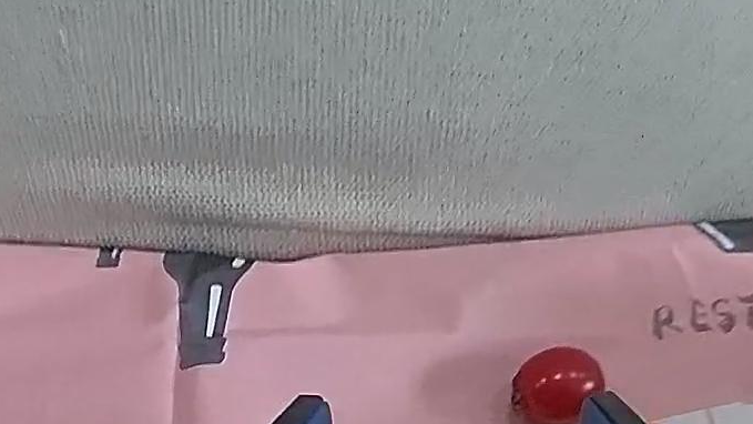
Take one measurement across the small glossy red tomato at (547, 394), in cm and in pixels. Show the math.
Real size ≈ 3.5 cm
Opposite edges: (526, 421), (584, 350)
Size in pixels = √((584 − 526)² + (421 − 350)²) = 92 px
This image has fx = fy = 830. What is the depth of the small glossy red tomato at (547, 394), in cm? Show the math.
Depth = focal length × real size ÷ size in pixels = 830 × 3.5 ÷ 92 = 31.6 cm
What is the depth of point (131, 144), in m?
0.347
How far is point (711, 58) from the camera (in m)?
0.379
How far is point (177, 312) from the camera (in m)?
0.324
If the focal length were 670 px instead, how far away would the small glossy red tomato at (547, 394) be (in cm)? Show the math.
Depth = focal length × real size ÷ size in pixels = 670 × 3.5 ÷ 92 = 25.5 cm
